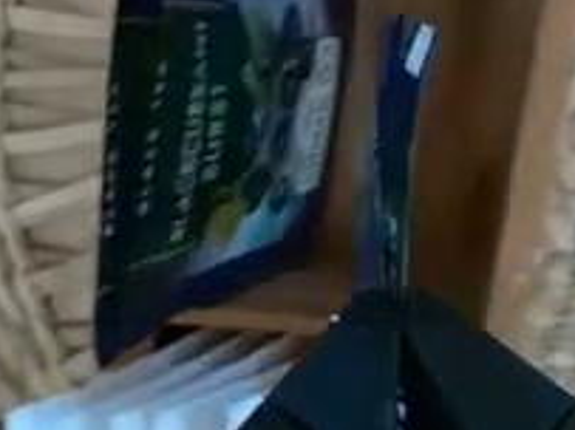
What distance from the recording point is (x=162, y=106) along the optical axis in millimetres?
141

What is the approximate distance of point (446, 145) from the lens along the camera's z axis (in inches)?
7.98

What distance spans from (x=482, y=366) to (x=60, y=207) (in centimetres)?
15.2

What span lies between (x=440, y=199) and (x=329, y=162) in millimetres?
27

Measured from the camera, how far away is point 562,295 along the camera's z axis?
233mm

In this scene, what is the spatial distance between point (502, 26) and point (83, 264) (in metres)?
0.111

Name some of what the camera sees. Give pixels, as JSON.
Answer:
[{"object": "dark sachet", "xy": [389, 176]}]

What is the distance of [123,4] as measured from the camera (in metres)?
0.133

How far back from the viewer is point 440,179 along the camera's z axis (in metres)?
0.204

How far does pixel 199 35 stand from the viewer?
0.145m

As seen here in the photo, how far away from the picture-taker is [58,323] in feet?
0.731

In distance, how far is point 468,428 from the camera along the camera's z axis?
7.1 cm

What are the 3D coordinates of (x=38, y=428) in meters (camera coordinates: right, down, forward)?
(-0.039, 0.034, 0.148)

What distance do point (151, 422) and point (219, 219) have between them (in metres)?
0.037

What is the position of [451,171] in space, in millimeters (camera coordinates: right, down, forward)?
(36, -10, 202)
